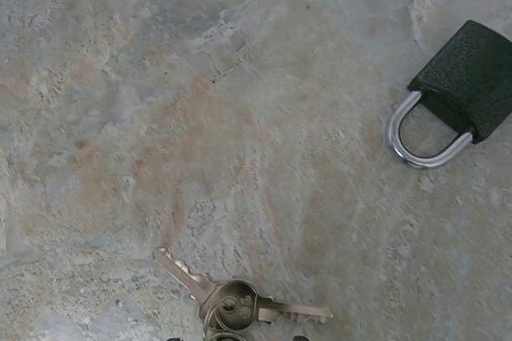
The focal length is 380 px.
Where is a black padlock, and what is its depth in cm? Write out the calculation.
Position in the image: (477, 78)
Edge pixels: (423, 68), (491, 132)
Span in the image = sqrt((491 - 423)^2 + (132 - 68)^2) = 93 px
True span ≈ 3.1 cm
Depth = focal length * true span / span in the image = 380 * 3.1 / 93 = 12.7 cm
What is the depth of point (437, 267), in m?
0.13
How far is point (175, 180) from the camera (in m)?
0.15
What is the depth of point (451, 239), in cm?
13.3
